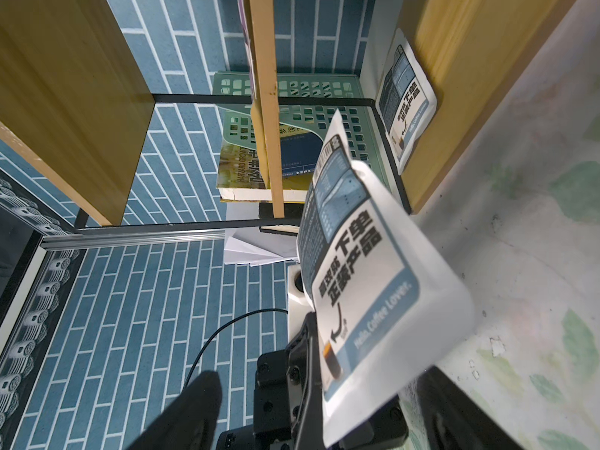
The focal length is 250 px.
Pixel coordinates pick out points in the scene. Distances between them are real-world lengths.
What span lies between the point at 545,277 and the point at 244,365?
712 millimetres

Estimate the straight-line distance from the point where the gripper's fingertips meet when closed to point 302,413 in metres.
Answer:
0.054

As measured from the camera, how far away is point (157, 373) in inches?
27.07

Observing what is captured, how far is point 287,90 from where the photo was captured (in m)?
0.483

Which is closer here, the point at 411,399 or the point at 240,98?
the point at 411,399

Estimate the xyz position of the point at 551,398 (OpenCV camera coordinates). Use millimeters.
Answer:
(164, 105, 153)

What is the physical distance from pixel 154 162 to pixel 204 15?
14.32 inches

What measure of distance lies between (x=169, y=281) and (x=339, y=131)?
2.802 feet

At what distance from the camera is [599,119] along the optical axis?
0.126 metres

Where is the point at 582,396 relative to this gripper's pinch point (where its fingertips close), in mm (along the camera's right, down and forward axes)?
(159, 40, 42)

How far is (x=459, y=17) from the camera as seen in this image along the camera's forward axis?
21.0cm

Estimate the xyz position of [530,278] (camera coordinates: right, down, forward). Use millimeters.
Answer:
(159, 34, 165)

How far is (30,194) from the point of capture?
71.0 centimetres

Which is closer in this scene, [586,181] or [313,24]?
[586,181]

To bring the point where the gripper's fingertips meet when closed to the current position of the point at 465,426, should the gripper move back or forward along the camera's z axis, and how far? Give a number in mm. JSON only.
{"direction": "back", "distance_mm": 31}

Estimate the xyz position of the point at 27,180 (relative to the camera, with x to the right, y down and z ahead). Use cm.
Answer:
(-68.3, -10.4, 67.2)

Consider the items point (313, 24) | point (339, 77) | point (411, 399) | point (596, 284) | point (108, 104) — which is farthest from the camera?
point (339, 77)

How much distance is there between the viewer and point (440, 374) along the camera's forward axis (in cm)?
8.1

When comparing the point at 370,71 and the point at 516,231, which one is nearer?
the point at 516,231

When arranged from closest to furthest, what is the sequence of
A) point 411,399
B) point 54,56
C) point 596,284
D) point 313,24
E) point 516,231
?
point 596,284 < point 516,231 < point 54,56 < point 411,399 < point 313,24

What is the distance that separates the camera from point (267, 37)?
0.140 m

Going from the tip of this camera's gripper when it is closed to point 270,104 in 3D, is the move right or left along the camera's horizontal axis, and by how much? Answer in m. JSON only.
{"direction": "left", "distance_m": 0.024}

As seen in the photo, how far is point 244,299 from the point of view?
2.629 ft

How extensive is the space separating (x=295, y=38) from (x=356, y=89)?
14.0cm

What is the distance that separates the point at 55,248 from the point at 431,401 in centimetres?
112.2

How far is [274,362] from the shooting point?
18.1 cm

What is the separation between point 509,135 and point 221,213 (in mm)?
802
